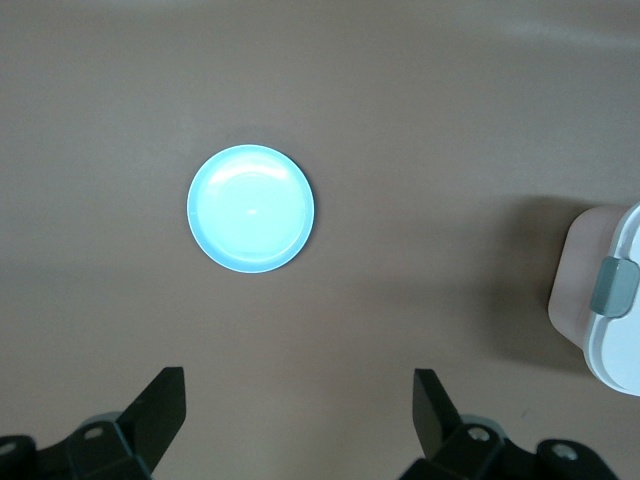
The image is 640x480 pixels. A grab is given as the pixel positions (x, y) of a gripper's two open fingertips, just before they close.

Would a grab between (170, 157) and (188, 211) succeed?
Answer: No

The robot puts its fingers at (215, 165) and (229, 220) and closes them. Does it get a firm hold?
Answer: No

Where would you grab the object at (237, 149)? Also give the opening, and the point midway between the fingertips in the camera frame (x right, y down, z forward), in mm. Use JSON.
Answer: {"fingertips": [[234, 141], [248, 196]], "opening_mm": 83, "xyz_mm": [-119, -110, 567]}

